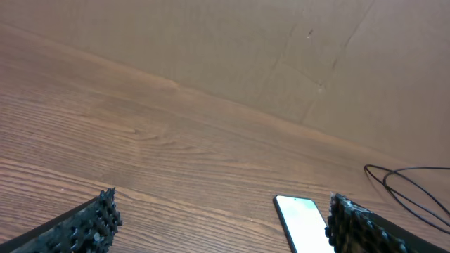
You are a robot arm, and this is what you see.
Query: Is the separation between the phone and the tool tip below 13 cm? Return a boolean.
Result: false
